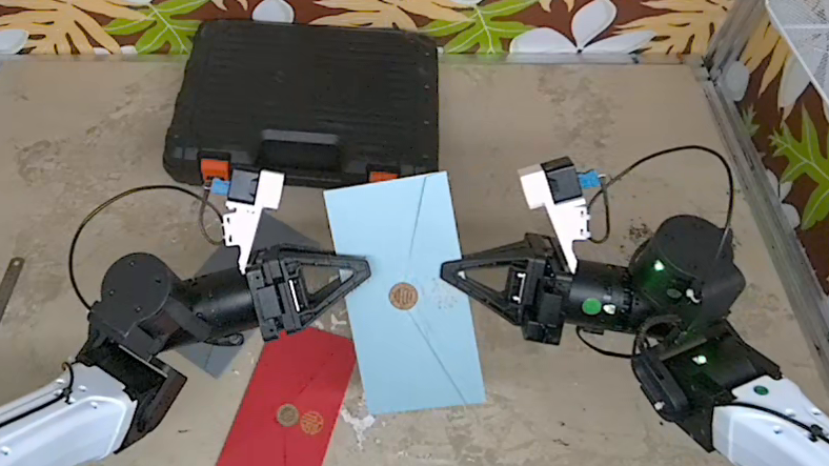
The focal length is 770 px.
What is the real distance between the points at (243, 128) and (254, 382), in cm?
33.3
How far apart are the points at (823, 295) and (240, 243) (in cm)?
82.9
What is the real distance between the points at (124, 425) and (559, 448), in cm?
50.5
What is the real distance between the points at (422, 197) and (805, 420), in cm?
31.9
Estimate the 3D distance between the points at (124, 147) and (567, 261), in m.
0.685
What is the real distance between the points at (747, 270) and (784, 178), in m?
0.204
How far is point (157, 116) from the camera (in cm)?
116.6
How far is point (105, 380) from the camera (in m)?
0.621
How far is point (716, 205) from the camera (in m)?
1.060
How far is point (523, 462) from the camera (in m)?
0.849
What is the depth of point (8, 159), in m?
1.115
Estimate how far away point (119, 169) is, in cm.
109.9
